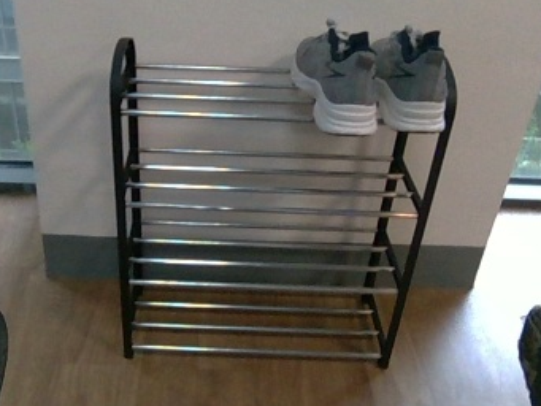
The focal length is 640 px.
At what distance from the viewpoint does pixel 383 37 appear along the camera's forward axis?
1009mm

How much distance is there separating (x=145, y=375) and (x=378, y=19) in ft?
2.225

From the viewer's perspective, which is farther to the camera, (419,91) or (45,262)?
(45,262)

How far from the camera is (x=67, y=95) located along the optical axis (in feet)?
3.398

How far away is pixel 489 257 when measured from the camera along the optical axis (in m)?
1.366

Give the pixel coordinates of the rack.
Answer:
(259, 230)

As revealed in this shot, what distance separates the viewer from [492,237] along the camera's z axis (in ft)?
4.729

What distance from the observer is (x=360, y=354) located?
1.096 m

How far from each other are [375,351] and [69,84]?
69.4 centimetres

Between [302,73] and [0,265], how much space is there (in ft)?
2.502

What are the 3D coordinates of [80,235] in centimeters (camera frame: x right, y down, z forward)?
(-36.7, 6.3, 119.0)

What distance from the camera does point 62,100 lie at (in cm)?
103.9

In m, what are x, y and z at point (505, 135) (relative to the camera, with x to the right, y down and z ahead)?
(0.397, -0.116, 1.125)

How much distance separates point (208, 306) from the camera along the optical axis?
1147 millimetres

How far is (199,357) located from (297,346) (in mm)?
173

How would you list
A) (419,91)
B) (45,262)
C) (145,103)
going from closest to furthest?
(419,91) → (145,103) → (45,262)

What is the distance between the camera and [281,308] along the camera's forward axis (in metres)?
1.158
